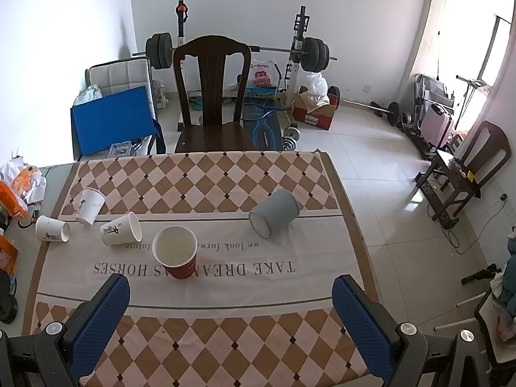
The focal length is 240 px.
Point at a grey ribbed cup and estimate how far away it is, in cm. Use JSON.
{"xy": [273, 212], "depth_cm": 55.2}
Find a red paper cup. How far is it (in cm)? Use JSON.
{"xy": [176, 251], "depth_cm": 48.3}
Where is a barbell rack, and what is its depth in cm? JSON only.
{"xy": [298, 36], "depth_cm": 165.1}
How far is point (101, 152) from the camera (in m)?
1.20
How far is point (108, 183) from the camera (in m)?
0.69
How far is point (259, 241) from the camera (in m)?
0.59
